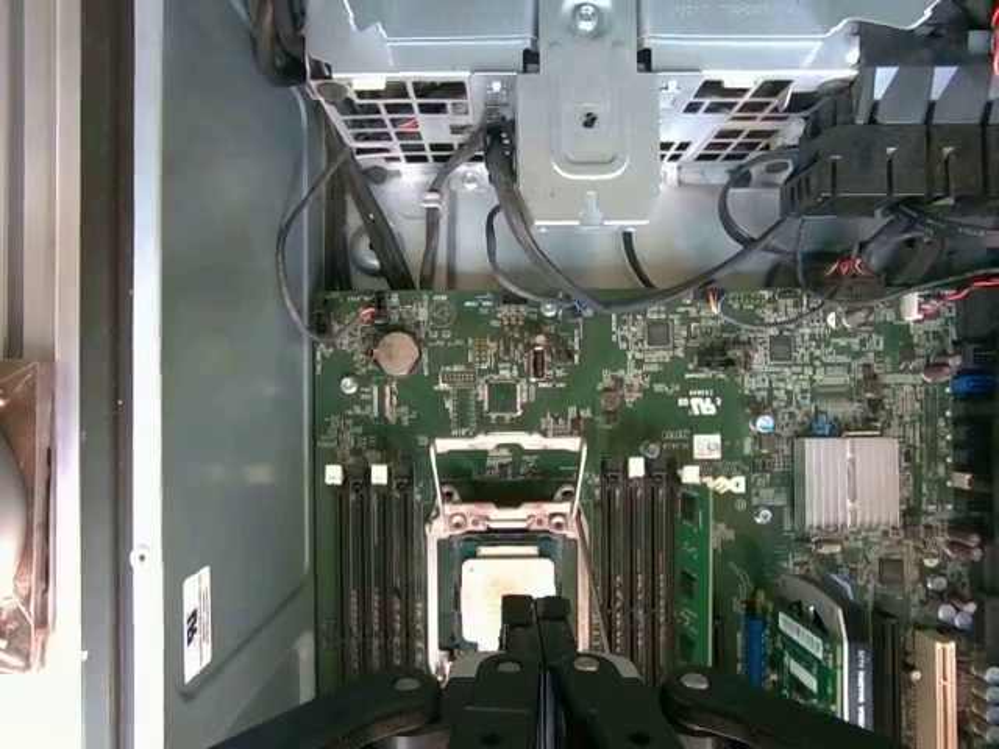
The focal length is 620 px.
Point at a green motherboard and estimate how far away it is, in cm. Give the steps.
Location: (692, 433)
Edge pixels: (317, 500), (951, 500)
Size in pixels = 951 - 317 = 634 px
Physical size: about 30.0 cm
Distance from the camera = focal length * physical size / size in pixels = 620 * 30.0 / 634 = 29.3 cm
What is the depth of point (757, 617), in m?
0.283
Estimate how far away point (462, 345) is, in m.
0.292
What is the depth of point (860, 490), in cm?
28.1
